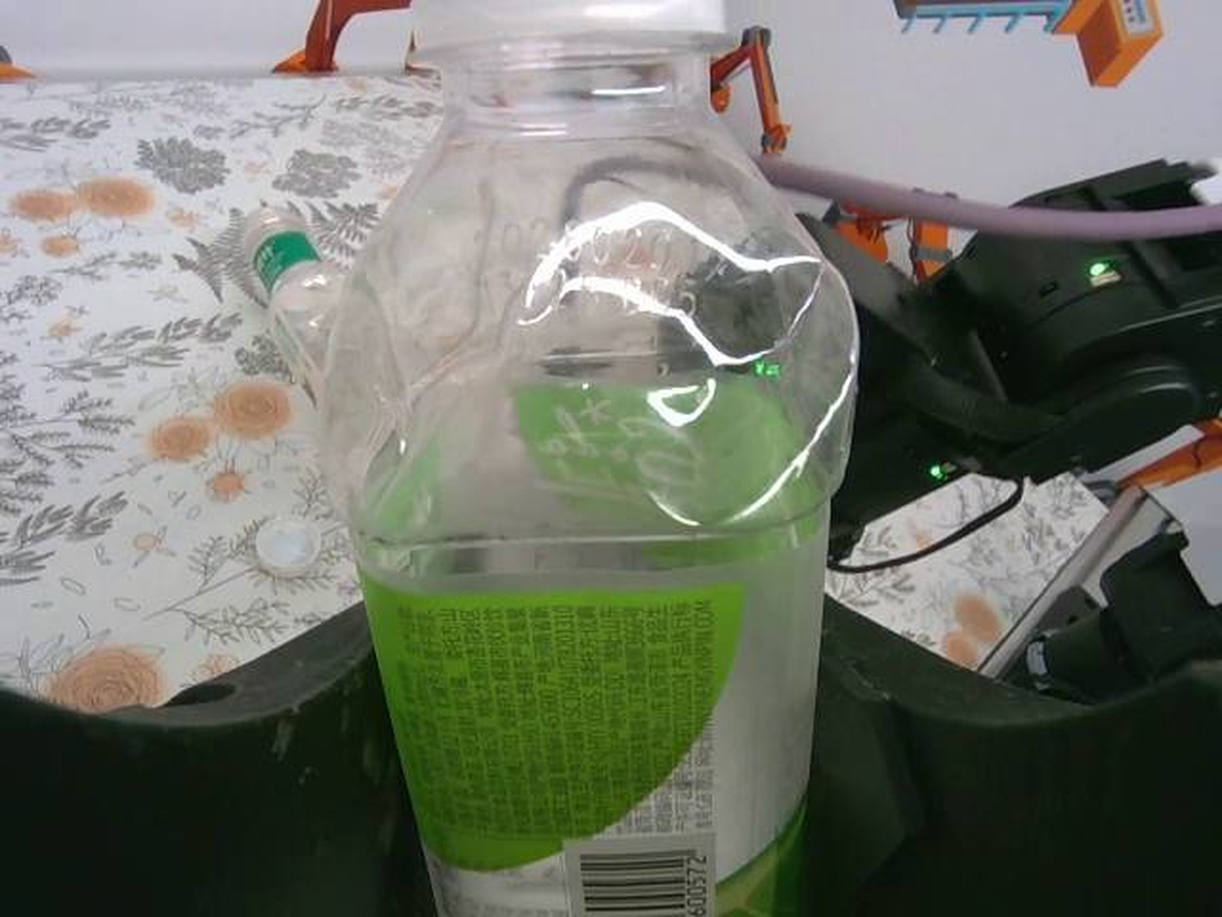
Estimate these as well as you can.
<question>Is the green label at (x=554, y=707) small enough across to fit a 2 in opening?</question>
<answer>yes</answer>
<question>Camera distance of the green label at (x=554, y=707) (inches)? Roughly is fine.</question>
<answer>3 in</answer>
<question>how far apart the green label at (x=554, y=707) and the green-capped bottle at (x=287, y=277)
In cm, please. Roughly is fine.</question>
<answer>42 cm</answer>
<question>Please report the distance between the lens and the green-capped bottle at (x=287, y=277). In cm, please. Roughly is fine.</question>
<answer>43 cm</answer>
